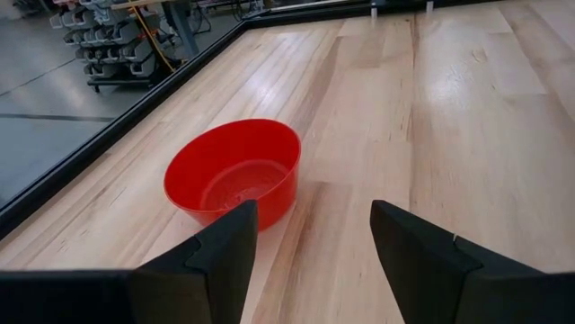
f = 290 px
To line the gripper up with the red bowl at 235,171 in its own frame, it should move 0.07 m left and 0.05 m down.
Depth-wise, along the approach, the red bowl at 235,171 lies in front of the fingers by 0.19 m.
